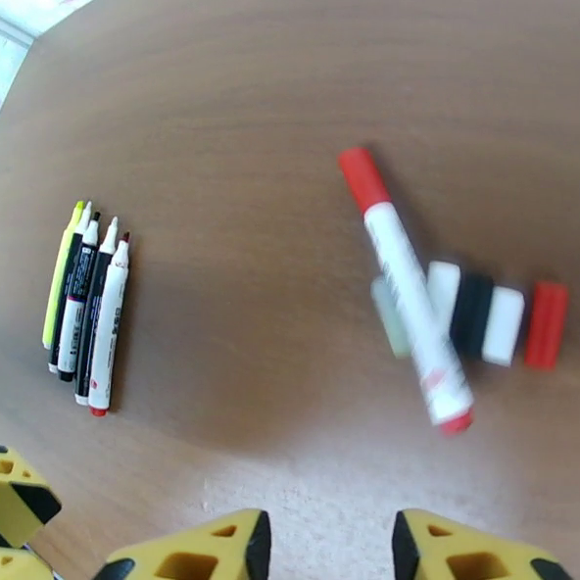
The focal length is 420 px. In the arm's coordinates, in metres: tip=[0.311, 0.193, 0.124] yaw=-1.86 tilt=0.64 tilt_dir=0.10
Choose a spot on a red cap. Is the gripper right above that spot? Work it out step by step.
Red cap: pixel (546, 324)
Spot straight below the gripper: (411, 432)
Gap right in the image: about 0.066 m
Gap up in the image: about 0.050 m
Image right, in the arm's axes = (cos(yaw), sin(yaw)) = (cos(-1.86), sin(-1.86)) = (-0.285, -0.958)
Image up, in the arm's axes = (-sin(yaw), cos(yaw)) = (0.958, -0.285)
Move = gap right * image right + gap up * image up = 0.066 * (-0.285, -0.958) + 0.050 * (0.958, -0.285) = (0.029, -0.077) m
Target = tip + move = (0.311, 0.193) + (0.029, -0.077) = (0.340, 0.116) m
Distance to move = sqrt(0.029^2 + (-0.077)^2) = 0.082 m
Lined up (within 0.02 m)? 0.082 >= 0.02, so no
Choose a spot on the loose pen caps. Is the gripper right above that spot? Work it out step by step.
Loose pen caps: pixel (472, 313)
Spot straight below the gripper: (411, 432)
Gap right in the image: about 0.031 m
Gap up in the image: about 0.057 m
Image right, in the arm's axes = (cos(yaw), sin(yaw)) = (cos(-1.86), sin(-1.86)) = (-0.285, -0.958)
Image up, in the arm's axes = (-sin(yaw), cos(yaw)) = (0.958, -0.285)
Move = gap right * image right + gap up * image up = 0.031 * (-0.285, -0.958) + 0.057 * (0.958, -0.285) = (0.046, -0.046) m
Target = tip + move = (0.311, 0.193) + (0.046, -0.046) = (0.357, 0.147) m
Distance to move = sqrt(0.046^2 + (-0.046)^2) = 0.065 m
Lined up (within 0.02 m)? 0.065 >= 0.02, so no
